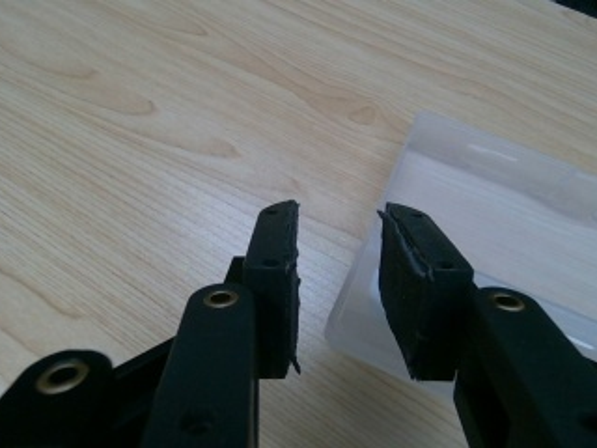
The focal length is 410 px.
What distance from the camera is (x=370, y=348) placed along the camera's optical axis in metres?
0.150

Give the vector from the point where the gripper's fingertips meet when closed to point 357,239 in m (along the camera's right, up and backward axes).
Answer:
(0.014, 0.000, -0.060)

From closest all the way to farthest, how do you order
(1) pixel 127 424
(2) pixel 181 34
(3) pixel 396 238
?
1. (1) pixel 127 424
2. (3) pixel 396 238
3. (2) pixel 181 34

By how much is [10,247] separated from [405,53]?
223mm

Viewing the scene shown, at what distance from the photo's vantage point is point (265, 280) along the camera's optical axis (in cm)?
7.7

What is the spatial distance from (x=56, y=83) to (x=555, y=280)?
25.4cm

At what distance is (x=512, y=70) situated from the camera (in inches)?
9.36

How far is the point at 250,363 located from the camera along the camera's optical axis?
0.058 m

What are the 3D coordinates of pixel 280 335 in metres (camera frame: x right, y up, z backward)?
(-0.003, -0.022, -0.080)

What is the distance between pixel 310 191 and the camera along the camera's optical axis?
18.4 centimetres

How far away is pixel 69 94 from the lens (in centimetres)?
20.4

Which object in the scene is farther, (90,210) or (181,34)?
(181,34)

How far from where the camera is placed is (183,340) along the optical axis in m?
0.062

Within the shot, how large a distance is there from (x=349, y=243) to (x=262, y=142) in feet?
0.218

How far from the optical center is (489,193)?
0.622 feet

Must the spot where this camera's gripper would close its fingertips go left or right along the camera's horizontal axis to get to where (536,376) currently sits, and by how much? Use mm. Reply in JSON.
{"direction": "right", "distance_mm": 21}

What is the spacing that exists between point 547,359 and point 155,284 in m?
0.135

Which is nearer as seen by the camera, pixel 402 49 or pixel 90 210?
pixel 90 210

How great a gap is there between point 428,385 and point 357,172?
9.6 cm

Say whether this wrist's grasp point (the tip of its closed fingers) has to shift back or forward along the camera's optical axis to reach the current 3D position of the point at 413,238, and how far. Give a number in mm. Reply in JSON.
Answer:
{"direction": "back", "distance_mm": 25}

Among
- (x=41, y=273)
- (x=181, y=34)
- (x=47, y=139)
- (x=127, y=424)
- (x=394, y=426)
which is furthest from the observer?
(x=181, y=34)

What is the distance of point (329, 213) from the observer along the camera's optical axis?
178 millimetres

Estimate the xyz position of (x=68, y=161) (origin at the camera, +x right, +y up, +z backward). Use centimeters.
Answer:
(-10.3, 2.8, -18.4)

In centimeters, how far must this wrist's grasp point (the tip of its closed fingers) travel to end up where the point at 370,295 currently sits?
5.6

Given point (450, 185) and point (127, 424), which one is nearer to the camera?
point (127, 424)

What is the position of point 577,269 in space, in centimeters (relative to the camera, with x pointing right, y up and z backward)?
(12.1, -2.0, -17.2)

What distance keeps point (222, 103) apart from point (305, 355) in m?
0.132
